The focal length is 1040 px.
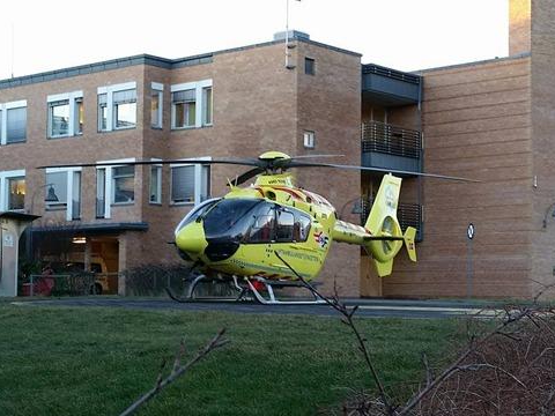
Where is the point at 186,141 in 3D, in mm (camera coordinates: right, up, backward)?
(-3554, 2605, -40725)

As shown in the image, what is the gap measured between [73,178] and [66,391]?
32.4 metres

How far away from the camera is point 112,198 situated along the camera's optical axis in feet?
135

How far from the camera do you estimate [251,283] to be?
73.5ft

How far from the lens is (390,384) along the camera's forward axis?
402 inches

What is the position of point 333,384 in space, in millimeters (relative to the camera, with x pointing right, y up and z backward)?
(570, -1791, -10511)

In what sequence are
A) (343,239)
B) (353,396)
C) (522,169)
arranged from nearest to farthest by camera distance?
(353,396), (343,239), (522,169)

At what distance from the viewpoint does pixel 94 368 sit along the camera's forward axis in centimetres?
1184

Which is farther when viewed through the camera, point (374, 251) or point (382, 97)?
point (382, 97)

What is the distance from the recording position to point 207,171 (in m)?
39.9

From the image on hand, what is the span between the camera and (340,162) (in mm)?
38414

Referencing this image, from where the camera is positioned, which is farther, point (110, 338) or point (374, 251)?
point (374, 251)

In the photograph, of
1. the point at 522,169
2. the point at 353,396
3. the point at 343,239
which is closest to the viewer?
the point at 353,396

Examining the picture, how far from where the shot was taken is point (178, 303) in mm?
21951

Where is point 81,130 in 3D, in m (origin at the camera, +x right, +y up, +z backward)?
(-8.06, 3.21, -42.90)

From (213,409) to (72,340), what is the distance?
12.9 feet

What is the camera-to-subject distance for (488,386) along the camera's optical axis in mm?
8186

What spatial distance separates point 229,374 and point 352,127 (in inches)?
1121

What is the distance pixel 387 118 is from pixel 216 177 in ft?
27.8

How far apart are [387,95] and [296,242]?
19.3m

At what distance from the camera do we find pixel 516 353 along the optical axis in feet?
29.8

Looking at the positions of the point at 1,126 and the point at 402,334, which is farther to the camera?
the point at 1,126

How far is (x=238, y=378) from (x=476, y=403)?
366 centimetres
